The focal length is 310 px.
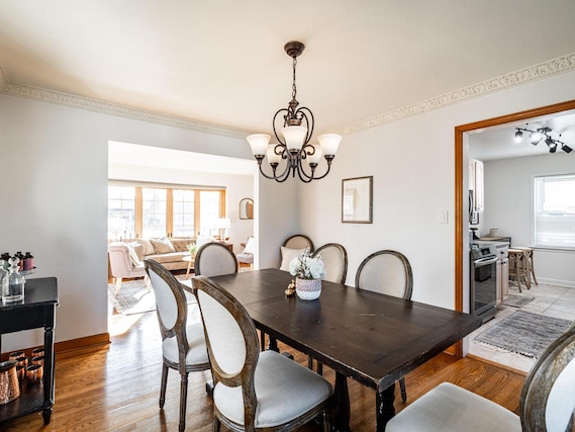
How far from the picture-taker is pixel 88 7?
1.64m

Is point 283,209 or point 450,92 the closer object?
point 450,92

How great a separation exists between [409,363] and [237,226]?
7327 mm

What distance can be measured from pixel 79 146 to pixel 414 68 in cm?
301

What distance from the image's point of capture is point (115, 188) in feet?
22.6

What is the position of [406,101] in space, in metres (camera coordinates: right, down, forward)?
(1.15, -1.10, 3.01)

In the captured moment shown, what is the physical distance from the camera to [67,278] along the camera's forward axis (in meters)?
2.87

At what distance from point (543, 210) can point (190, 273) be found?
7089 mm

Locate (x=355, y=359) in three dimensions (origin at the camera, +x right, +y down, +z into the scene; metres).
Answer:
(0.26, 0.55, 1.20)

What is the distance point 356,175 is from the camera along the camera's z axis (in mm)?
3763

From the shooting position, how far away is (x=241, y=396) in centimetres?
134

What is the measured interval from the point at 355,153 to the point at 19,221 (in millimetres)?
3405

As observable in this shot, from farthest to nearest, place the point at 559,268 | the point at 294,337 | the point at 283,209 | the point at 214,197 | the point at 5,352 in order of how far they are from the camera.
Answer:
the point at 214,197
the point at 559,268
the point at 283,209
the point at 5,352
the point at 294,337

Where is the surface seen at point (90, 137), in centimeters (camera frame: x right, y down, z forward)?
(-190, -76, 299)

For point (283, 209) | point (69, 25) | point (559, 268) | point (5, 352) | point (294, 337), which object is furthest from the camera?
point (559, 268)

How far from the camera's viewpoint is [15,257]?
7.03 ft

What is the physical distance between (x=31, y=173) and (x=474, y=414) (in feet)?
11.6

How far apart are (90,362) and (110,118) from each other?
227 centimetres

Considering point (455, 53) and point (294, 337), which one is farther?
point (455, 53)

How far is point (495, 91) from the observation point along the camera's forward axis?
8.49ft

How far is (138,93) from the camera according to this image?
2.78m

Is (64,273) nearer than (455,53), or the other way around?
(455,53)

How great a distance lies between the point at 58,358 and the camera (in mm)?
2752
